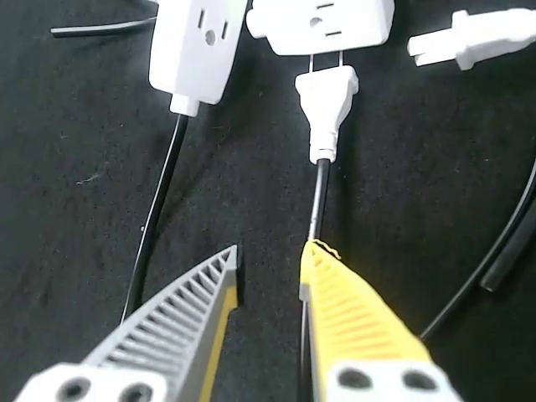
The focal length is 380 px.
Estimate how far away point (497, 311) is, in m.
0.127
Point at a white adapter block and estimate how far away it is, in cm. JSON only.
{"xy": [298, 27], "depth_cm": 15.6}
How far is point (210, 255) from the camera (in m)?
0.169
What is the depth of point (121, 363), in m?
0.080
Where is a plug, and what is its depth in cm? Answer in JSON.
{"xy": [477, 38], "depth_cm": 12.6}
